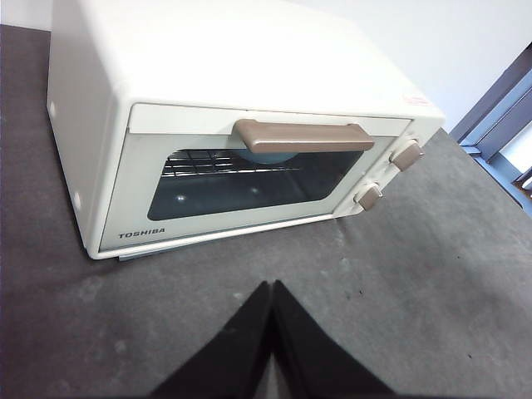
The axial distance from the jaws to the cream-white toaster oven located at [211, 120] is 6.3 in.
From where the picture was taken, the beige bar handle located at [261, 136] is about 10.7 in away.
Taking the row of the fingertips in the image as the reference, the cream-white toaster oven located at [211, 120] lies above it.
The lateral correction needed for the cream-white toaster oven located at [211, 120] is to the left.
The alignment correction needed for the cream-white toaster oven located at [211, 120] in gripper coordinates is 1.7 in to the left and 1.2 in up.
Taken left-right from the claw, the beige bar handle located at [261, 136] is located 0.3 in to the left.
